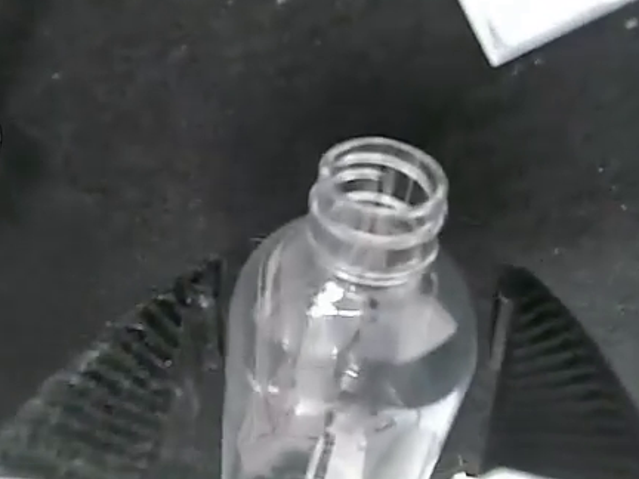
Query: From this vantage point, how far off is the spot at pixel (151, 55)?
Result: 9.8 centimetres
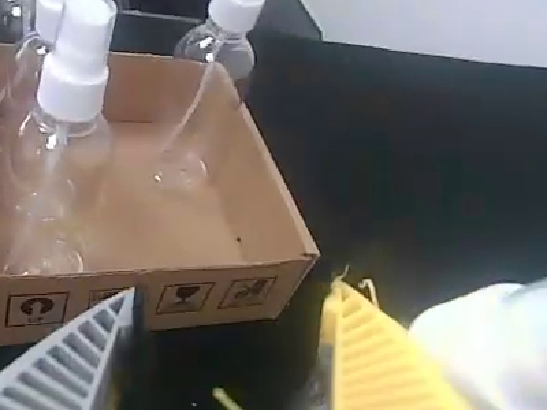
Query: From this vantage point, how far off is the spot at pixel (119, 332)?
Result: 11.0 centimetres
